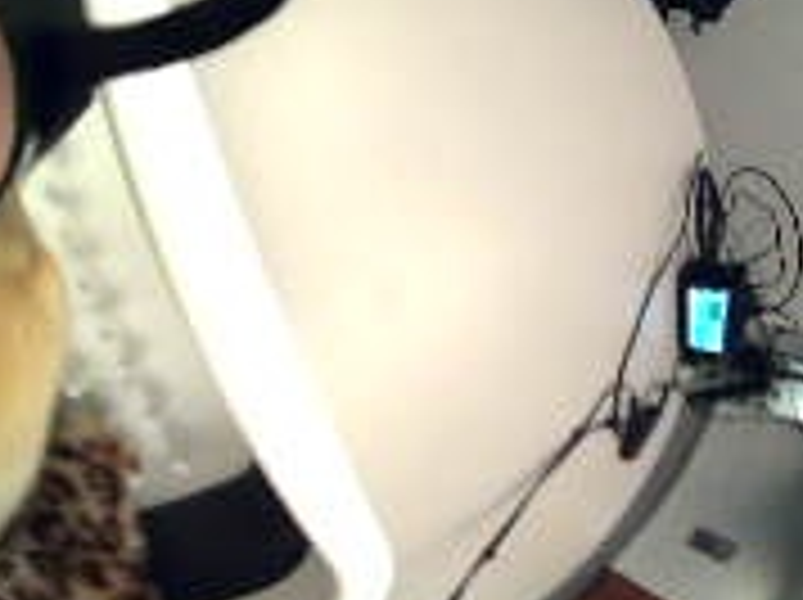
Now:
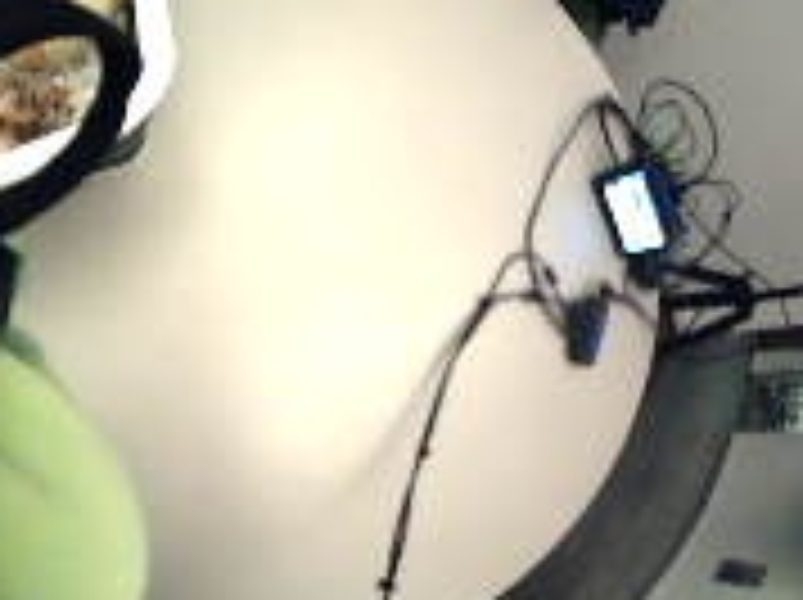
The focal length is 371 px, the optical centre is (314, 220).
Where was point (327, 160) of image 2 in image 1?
[474, 363]
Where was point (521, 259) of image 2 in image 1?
[611, 395]
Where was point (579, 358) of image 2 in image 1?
[629, 453]
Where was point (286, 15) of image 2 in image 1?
[428, 115]
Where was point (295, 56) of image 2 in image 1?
[445, 203]
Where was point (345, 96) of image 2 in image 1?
[501, 264]
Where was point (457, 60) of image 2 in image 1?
[607, 164]
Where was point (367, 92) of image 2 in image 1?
[525, 249]
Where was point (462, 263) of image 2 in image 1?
[567, 418]
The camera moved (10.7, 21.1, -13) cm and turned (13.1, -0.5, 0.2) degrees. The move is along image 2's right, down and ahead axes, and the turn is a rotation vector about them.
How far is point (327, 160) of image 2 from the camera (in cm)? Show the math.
Match in image 1: (474, 363)
Lens distortion: too large to triangulate
Estimated depth ≈ 34.0 cm
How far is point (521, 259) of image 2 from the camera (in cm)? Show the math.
Match in image 1: (611, 395)
Lens distortion: too large to triangulate
Estimated depth ≈ 37.3 cm
